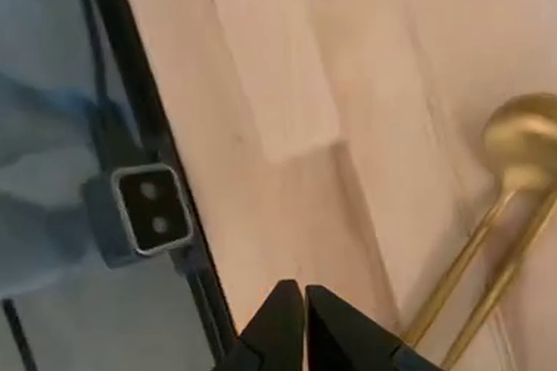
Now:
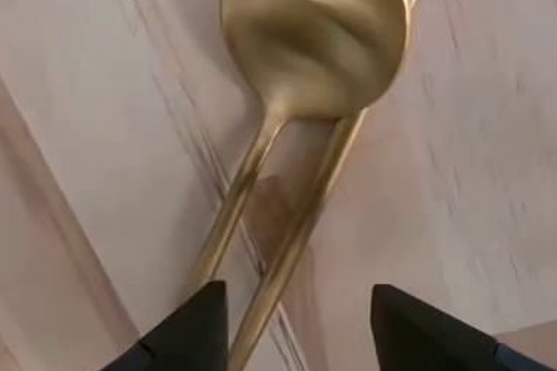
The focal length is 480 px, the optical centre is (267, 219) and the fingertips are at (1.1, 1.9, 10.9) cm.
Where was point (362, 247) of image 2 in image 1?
out of view
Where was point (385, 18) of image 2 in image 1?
out of view
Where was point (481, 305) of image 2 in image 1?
out of view
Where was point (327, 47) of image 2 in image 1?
[545, 156]
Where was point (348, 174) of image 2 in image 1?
[551, 227]
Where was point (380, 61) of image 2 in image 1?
out of view
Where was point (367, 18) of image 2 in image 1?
out of view
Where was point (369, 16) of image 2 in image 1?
out of view
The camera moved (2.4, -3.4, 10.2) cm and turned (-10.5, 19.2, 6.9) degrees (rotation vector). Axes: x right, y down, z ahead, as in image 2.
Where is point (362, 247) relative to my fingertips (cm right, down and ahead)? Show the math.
Match in image 1: out of view, so can't triangulate
Depth by eye ~ 12.4 cm
Right of the camera = (x - centre x) * depth / focal length = (362 - 267) * 12.4 / 480 = 2.5 cm
Down from the camera = (y - centre y) * depth / focal length = (247 - 219) * 12.4 / 480 = 0.7 cm
Offset = (right, down, depth) - fingertips = (2.5, 0.7, 12.4) - (1.1, 1.9, 10.9) = (1.4, -1.2, 1.5) cm
Between the fingers? no
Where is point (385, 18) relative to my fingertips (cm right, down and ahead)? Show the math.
Match in image 1: out of view, so can't triangulate
Depth by eye ~ 9.4 cm
Right of the camera = (x - centre x) * depth / focal length = (385 - 267) * 9.4 / 480 = 2.3 cm
Down from the camera = (y - centre y) * depth / focal length = (18 - 219) * 9.4 / 480 = -3.9 cm
Offset = (right, down, depth) - fingertips = (2.3, -3.9, 9.4) - (1.1, 1.9, 10.9) = (1.2, -5.8, -1.5) cm
Between the fingers? no
